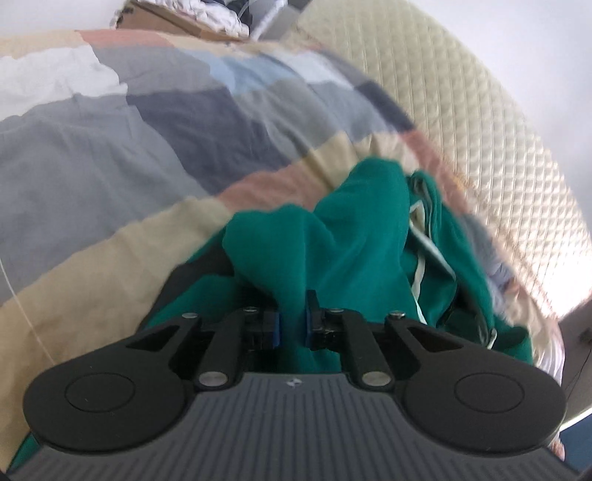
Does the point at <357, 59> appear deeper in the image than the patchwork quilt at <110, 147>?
Yes

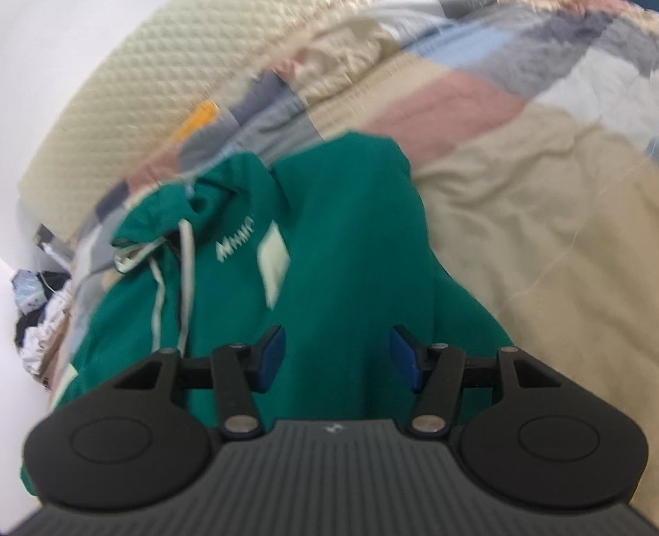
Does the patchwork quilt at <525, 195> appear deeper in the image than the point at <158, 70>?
No

